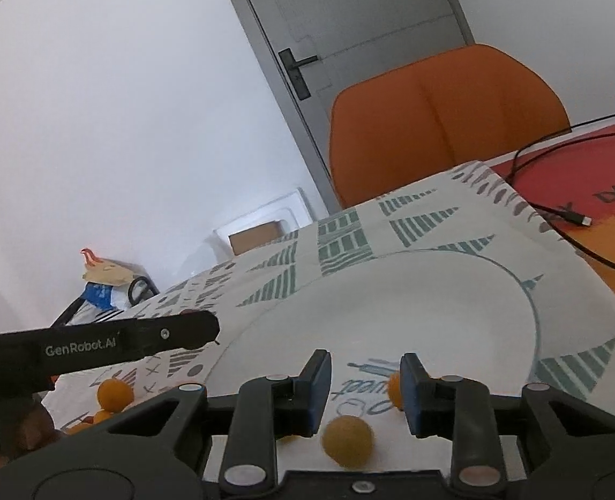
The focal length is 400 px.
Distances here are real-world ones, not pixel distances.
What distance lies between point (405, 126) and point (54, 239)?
6.811 feet

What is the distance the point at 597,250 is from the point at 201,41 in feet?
5.782

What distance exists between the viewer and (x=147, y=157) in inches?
70.43

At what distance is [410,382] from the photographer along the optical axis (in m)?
0.103

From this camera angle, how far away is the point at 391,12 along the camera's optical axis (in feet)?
4.802

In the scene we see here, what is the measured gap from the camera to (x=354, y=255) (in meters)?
0.409

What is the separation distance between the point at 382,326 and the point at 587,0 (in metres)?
0.955

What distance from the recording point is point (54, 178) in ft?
6.062

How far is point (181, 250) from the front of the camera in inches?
77.12

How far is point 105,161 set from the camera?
180.1cm

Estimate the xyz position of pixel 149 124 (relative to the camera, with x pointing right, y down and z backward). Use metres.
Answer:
(-0.761, -0.588, -1.727)

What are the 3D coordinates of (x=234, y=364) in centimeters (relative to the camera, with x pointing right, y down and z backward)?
(-5.2, 7.9, -27.0)

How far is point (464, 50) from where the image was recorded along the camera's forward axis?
72.7 centimetres

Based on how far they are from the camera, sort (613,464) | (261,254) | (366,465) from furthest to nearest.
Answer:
(261,254), (366,465), (613,464)

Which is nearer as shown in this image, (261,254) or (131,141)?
(261,254)

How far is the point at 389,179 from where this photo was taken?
73.4 centimetres

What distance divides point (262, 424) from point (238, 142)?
1769mm

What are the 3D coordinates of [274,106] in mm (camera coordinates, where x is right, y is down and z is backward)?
(-155, -621, -1667)

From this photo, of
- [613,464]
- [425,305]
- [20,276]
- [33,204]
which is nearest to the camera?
[613,464]

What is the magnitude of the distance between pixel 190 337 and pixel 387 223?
309 millimetres

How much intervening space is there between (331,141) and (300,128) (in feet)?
3.281

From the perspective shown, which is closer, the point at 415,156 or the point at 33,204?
the point at 415,156

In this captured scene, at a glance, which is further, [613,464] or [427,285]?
[427,285]
